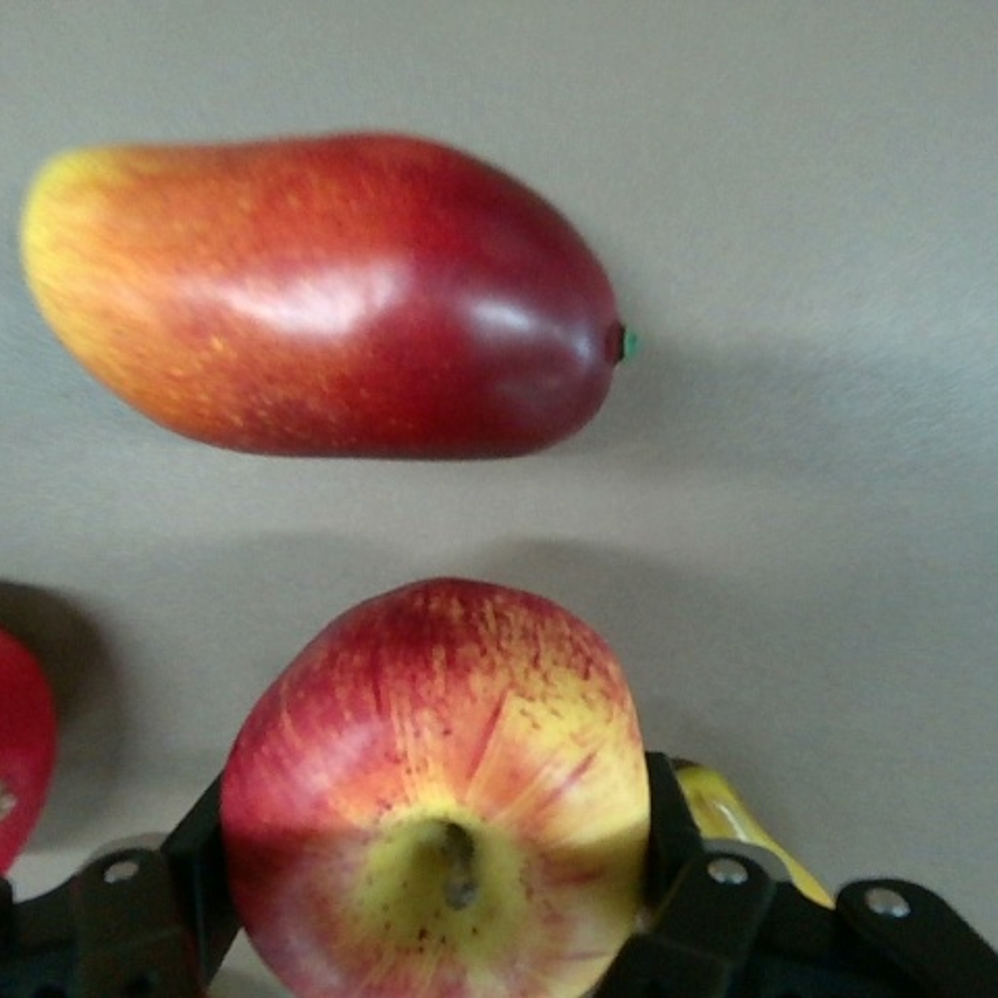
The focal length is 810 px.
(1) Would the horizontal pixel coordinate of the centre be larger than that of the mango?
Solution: Yes.
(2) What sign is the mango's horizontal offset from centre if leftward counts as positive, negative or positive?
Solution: Positive.
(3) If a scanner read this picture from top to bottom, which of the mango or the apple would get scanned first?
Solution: The mango.
